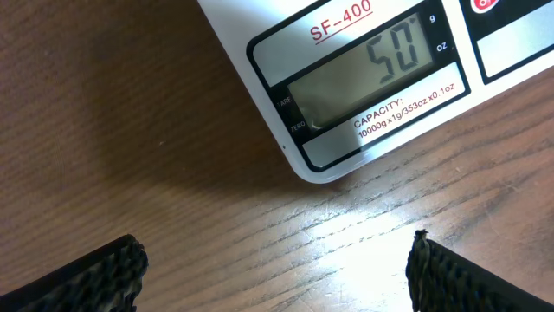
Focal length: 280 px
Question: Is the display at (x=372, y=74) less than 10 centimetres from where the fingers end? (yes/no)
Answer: Yes

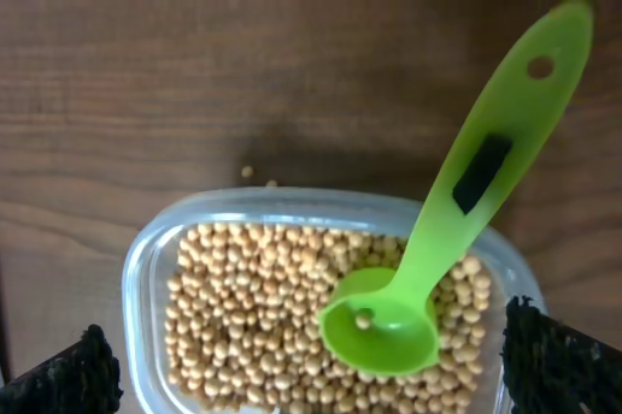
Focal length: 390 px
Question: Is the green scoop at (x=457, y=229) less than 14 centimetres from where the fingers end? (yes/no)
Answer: Yes

